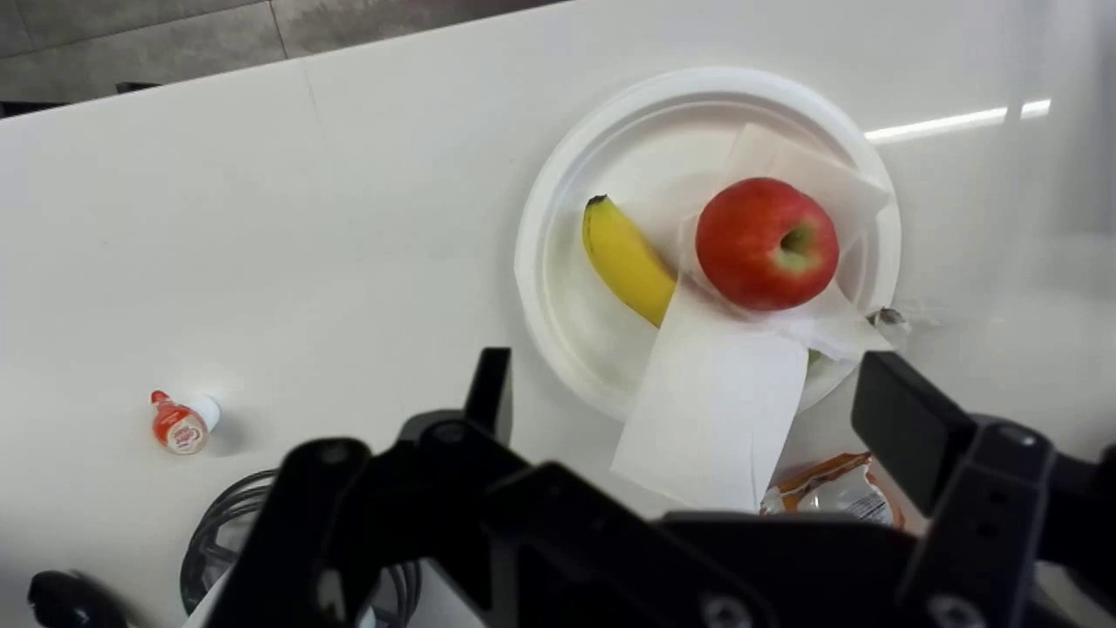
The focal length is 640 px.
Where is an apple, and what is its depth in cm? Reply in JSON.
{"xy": [767, 245], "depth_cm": 32.1}
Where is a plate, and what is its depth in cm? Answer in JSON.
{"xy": [531, 249], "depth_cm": 38.0}
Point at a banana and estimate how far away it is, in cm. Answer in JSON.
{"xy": [630, 262], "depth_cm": 36.5}
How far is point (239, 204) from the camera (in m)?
0.39
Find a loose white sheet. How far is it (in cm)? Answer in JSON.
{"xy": [715, 405], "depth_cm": 34.2}
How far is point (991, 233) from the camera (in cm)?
38.5
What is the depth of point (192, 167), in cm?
38.4
